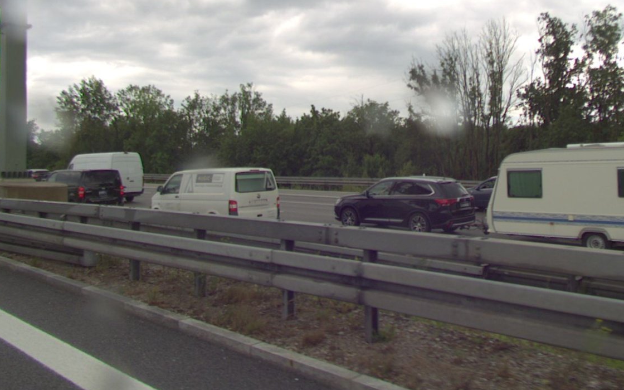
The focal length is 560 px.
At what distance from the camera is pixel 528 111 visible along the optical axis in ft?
213

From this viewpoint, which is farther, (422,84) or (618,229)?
(422,84)

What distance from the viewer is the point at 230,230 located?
1247cm

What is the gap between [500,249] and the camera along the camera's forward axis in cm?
1387

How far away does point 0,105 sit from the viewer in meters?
15.4

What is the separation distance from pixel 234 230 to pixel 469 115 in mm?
57089

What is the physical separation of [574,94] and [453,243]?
5661cm

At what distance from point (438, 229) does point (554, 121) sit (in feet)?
174

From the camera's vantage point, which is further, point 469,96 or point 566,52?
point 469,96

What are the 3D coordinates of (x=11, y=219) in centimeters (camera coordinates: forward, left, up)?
(860, 441, -34)

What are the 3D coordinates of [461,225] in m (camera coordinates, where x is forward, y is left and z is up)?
(14.59, -4.00, -0.78)

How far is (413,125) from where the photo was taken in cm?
7349

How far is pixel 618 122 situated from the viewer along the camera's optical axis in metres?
52.6

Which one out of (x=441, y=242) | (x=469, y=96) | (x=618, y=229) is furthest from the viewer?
(x=469, y=96)

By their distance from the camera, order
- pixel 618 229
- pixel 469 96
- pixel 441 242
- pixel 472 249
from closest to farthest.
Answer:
pixel 618 229 < pixel 472 249 < pixel 441 242 < pixel 469 96

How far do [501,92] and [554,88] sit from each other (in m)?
6.07

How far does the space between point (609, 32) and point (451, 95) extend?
20.1 metres

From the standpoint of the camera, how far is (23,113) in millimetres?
15498

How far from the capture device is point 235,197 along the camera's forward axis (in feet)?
49.3

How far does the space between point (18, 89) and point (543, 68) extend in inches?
2411

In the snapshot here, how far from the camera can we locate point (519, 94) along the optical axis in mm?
60671

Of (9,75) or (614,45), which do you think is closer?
(9,75)

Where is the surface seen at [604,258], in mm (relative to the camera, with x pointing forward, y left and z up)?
(12036, -6504, -1368)
